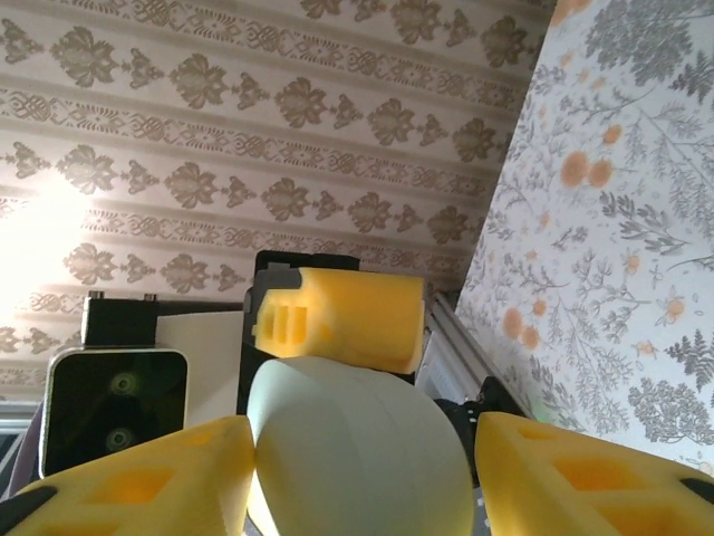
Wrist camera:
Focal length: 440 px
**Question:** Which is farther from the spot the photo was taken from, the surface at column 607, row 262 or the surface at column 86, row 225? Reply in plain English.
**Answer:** The surface at column 86, row 225 is farther.

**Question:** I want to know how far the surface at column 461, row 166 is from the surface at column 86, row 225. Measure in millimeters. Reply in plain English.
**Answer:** Roughly 569 millimetres in a straight line.

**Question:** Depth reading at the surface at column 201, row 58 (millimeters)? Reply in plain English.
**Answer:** Roughly 562 millimetres from the viewpoint.

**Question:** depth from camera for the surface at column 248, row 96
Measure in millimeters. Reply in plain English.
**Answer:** Depth: 593 millimetres.

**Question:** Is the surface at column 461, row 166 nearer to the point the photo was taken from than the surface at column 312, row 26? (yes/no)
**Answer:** No

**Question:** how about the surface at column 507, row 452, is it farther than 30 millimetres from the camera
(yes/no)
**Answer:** Yes

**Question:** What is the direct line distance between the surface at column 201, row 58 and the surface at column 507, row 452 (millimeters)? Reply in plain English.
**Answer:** About 619 millimetres, straight-line.

